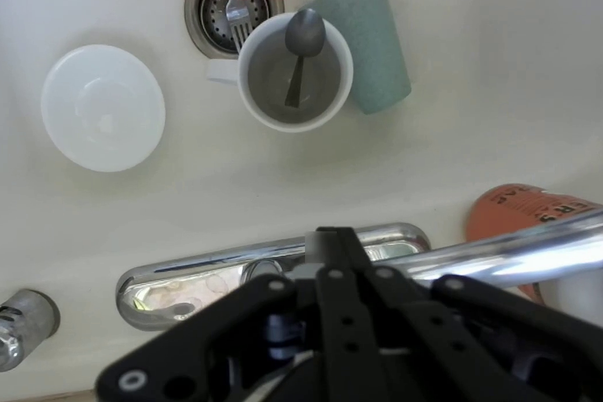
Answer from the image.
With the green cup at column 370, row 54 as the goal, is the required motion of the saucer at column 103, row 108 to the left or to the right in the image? right
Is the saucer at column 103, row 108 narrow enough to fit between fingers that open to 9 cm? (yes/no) No
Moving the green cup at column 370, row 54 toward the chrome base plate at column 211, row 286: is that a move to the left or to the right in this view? left
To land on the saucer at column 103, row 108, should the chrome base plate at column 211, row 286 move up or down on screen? up
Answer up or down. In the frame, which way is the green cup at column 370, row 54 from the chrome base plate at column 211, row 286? up
